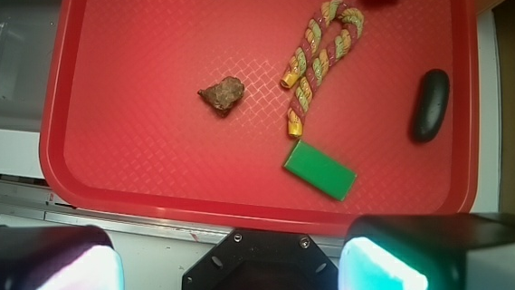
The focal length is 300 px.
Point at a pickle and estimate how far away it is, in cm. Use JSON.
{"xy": [430, 104], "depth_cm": 25.8}
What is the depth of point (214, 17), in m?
0.292
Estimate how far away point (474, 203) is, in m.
0.268
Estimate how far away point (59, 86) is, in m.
0.281
